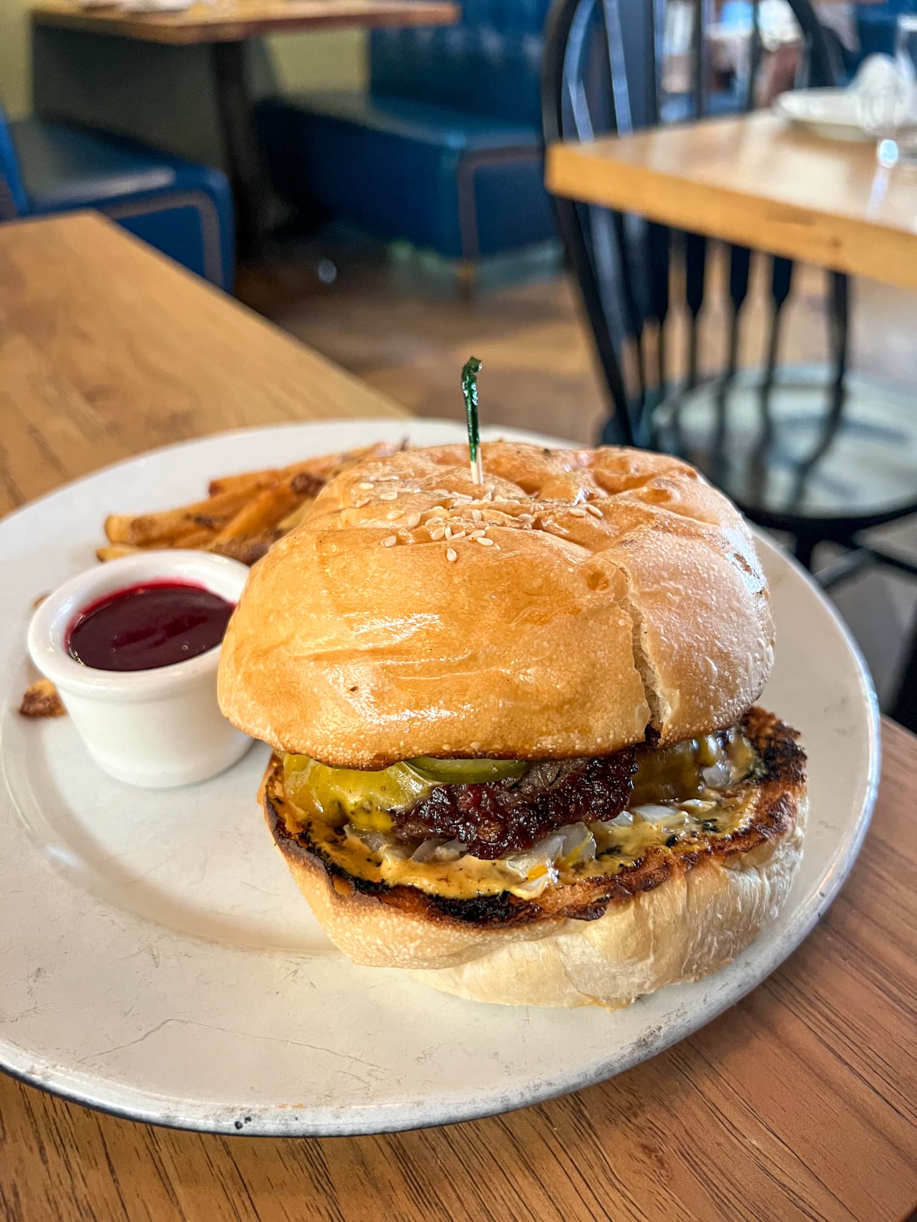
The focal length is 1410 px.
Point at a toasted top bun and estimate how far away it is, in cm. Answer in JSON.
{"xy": [502, 608], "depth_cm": 28.5}
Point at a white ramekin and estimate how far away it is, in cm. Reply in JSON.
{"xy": [153, 700], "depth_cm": 34.8}
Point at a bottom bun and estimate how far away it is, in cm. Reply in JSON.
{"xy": [581, 914], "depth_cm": 28.3}
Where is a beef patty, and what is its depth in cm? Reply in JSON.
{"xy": [522, 805], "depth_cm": 29.6}
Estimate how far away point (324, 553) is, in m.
0.304
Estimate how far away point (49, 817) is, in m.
0.346
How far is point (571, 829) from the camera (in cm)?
30.1
